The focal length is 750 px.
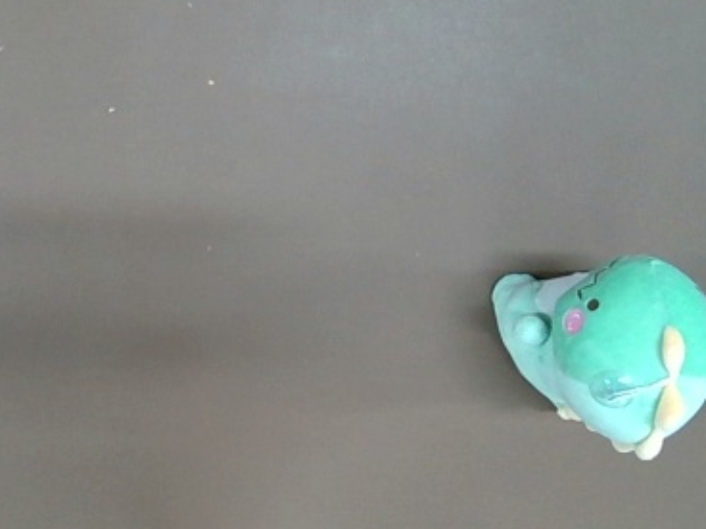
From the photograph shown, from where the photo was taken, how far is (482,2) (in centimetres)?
59.7

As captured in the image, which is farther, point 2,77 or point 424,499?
point 424,499

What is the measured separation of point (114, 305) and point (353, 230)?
21.4 centimetres

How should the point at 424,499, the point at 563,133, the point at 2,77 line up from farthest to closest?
1. the point at 424,499
2. the point at 563,133
3. the point at 2,77

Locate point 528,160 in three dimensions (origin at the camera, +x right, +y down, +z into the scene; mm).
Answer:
(141, -85, 627)

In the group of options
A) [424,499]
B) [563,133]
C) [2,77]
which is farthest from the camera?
[424,499]

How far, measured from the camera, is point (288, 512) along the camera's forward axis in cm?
67.3

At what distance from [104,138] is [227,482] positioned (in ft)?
1.05

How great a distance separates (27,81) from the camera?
574 mm

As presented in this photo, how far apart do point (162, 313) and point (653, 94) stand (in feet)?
1.44

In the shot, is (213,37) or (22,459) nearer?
(213,37)

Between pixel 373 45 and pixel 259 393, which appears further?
pixel 259 393

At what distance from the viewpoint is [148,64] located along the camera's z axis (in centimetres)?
58.1

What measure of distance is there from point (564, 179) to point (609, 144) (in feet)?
0.14

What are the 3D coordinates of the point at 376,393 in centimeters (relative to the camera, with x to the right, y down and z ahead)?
(2.0, 11.4, 65.7)

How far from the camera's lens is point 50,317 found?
0.61m

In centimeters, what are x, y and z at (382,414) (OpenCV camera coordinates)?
(2.5, 13.4, 66.1)

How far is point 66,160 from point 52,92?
2.13 inches

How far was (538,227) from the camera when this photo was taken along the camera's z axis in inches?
25.17

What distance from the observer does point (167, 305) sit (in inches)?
24.51

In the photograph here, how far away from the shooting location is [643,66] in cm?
62.0

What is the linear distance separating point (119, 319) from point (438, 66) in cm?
33.6

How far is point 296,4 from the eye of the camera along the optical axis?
584 mm
